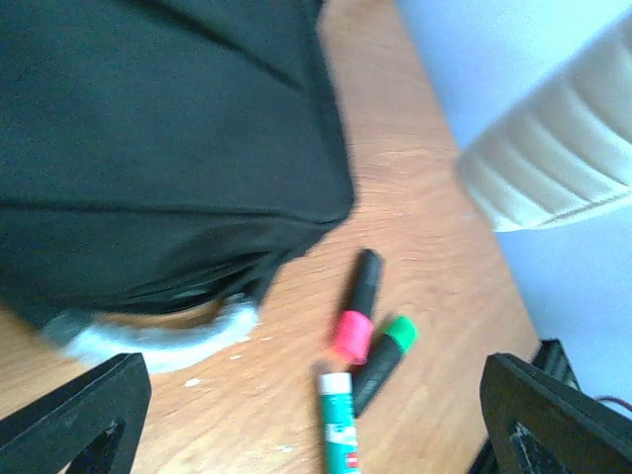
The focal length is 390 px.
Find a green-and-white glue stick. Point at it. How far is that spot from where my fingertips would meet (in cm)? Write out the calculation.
Where the fingertips would meet: pixel (315, 378), depth ~ 9.5 cm
Green-and-white glue stick: pixel (341, 441), depth ~ 24.5 cm
Ahead = object depth - fingertip depth = 24.5 - 9.5 = 15.0 cm
Right of the fingertips ~ 1.8 cm
Down from the fingertips ~ 9.5 cm
Distance = sqrt(ahead**2 + right**2 + down**2) = sqrt(15.0**2 + 1.8**2 + 9.5**2) = 17.8 cm
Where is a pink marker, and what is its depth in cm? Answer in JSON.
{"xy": [352, 341], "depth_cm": 28.6}
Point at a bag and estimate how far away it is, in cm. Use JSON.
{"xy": [174, 163], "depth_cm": 17.1}
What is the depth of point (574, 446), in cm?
6.1
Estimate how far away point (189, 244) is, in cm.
17.0
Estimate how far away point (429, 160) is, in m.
0.54
